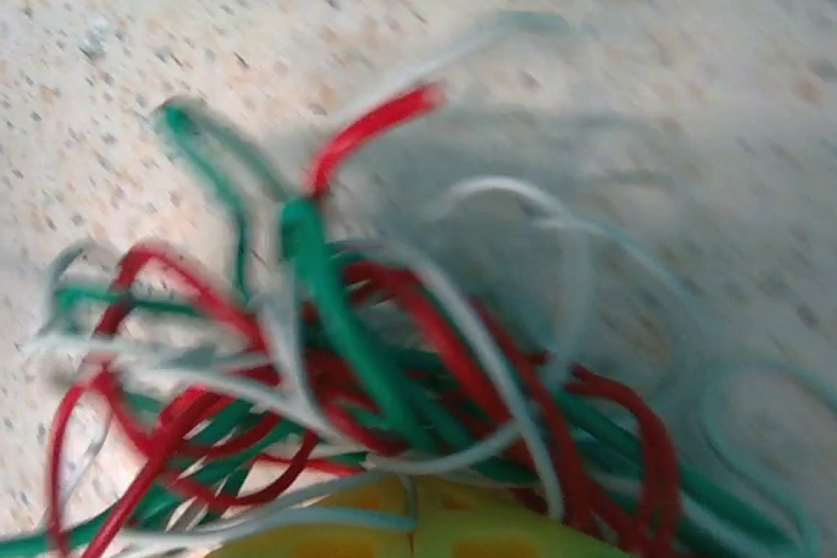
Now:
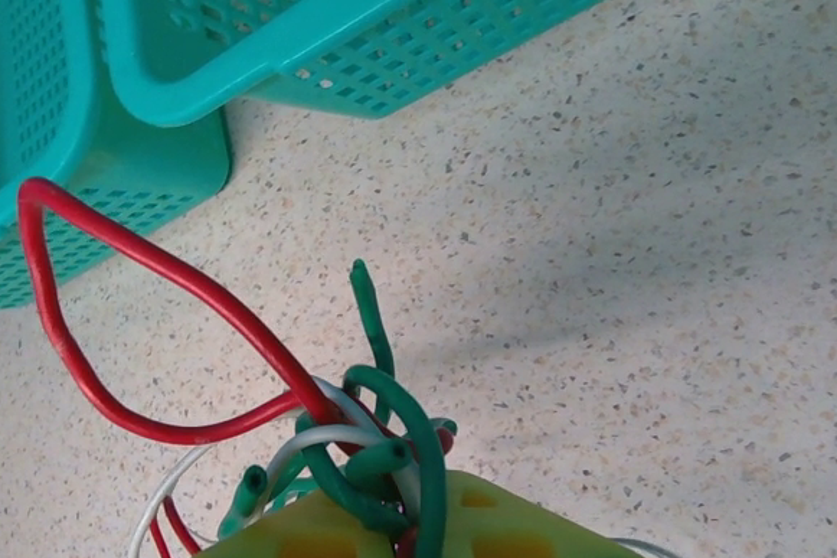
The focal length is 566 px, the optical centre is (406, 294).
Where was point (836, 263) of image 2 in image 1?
out of view
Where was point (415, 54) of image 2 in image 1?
out of view
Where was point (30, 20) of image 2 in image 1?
out of view
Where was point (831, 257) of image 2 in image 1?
out of view
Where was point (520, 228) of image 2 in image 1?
out of view
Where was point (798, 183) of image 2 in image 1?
out of view
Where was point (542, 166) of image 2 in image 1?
out of view
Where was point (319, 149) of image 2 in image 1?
out of view
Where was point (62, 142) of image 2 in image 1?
out of view
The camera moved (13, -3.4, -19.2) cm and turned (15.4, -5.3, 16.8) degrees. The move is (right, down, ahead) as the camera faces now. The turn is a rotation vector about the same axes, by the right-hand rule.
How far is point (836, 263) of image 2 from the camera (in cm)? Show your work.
Same point in image 1: out of view, so can't triangulate
Depth ≈ 17.1 cm
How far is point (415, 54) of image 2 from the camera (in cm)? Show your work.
Same point in image 1: out of view, so can't triangulate
Depth ≈ 19.6 cm
